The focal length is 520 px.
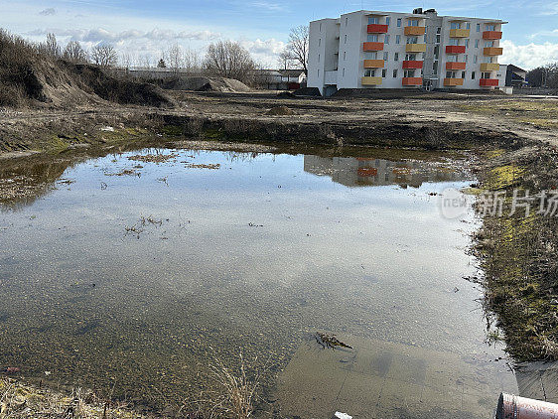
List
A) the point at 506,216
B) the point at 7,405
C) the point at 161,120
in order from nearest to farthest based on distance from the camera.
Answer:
the point at 7,405, the point at 506,216, the point at 161,120

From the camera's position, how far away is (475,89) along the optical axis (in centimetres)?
6473

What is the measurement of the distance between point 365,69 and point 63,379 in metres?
61.1

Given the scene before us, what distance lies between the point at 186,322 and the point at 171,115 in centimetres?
2799

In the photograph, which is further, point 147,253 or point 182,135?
point 182,135

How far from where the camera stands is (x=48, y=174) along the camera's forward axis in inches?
784

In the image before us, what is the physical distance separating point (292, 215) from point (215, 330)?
22.9ft

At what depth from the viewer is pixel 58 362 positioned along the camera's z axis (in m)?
6.55

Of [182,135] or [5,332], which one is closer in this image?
[5,332]

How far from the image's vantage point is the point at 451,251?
11.4m

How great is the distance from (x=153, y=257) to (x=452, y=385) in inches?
248

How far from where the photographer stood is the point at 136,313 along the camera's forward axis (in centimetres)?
800

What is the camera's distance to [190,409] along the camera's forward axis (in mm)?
5708

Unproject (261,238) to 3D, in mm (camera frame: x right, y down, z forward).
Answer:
(-408, 675, 11972)

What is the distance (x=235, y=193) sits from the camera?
56.3ft

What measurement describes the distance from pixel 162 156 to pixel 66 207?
34.4ft

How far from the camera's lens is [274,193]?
17262 millimetres

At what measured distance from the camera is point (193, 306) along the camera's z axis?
8.33 meters

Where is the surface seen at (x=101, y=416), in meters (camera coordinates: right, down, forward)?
(-1.74, 2.02, 5.04)

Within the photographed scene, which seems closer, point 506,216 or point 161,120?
point 506,216

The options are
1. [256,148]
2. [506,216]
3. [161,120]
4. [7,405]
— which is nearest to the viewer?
[7,405]

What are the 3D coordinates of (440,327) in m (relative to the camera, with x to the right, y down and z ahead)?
(2.44, 1.78, 7.94)

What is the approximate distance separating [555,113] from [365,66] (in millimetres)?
30824
